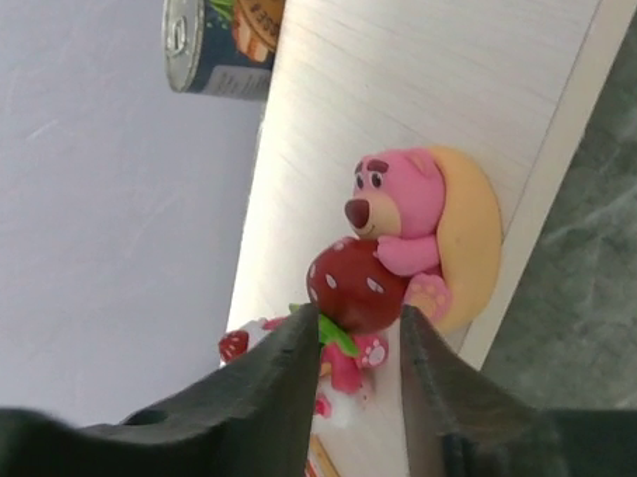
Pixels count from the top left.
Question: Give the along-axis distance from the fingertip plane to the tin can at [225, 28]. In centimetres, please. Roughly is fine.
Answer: Looks like 20 cm.

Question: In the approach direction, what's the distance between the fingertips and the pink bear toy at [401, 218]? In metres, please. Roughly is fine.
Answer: 0.03 m from the fingertips.

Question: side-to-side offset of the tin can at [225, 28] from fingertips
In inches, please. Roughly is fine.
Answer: 3 in to the left, more or less.

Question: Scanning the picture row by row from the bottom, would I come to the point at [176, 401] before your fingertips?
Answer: Yes.

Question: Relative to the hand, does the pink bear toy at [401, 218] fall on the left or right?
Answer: I'm going with right.

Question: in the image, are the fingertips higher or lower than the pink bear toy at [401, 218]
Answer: In the image, the fingertips appear lower than the pink bear toy at [401, 218].

